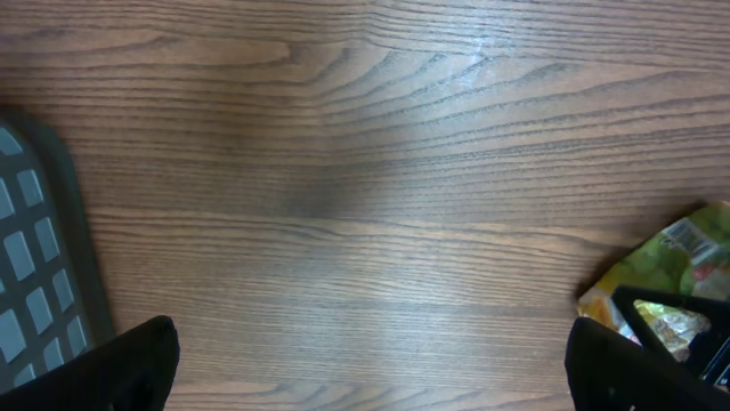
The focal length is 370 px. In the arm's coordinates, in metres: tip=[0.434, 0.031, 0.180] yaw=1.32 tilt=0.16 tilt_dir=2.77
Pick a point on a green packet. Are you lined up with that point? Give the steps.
Green packet: pixel (678, 263)
Going straight down, the gripper lands at: (361, 177)
Offset right in the image ≈ 0.231 m
Offset up in the image ≈ -0.055 m
Image right, in the arm's axes = (cos(yaw), sin(yaw)) = (cos(1.32), sin(1.32)) = (0.248, 0.969)
Image up, in the arm's axes = (-sin(yaw), cos(yaw)) = (-0.969, 0.248)
Move = offset right × image right + offset up × image up = 0.231 × (0.248, 0.969) + (-0.055) × (-0.969, 0.248) = (0.111, 0.210) m
New position = tip + move = (0.434, 0.031) + (0.111, 0.210) = (0.545, 0.241) m
Distance to move = √(0.111² + 0.210²) = 0.238 m
Lined up (within 0.02 m)? 0.238 ≥ 0.02, so no
